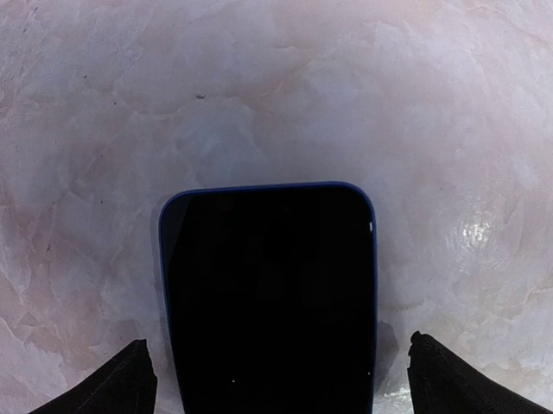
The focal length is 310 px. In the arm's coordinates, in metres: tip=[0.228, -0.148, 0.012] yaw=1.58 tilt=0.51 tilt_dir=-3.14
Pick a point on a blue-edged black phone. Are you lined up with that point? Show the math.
Blue-edged black phone: pixel (270, 302)
Where the gripper would land: (280, 350)
Offset right in the image ~ -0.004 m
Offset up in the image ~ 0.019 m
Image right, in the arm's axes = (cos(yaw), sin(yaw)) = (cos(1.58), sin(1.58)) = (-0.009, 1.000)
Image up, in the arm's axes = (-sin(yaw), cos(yaw)) = (-1.000, -0.009)
Move = offset right * image right + offset up * image up = -0.004 * (-0.009, 1.000) + 0.019 * (-1.000, -0.009) = (-0.019, -0.004) m
Goal = tip + move = (0.228, -0.148) + (-0.019, -0.004) = (0.209, -0.152) m
Length of the move = sqrt((-0.019)**2 + (-0.004)**2) = 0.019 m
Lined up (within 0.02 m)? 0.019 < 0.02, so yes
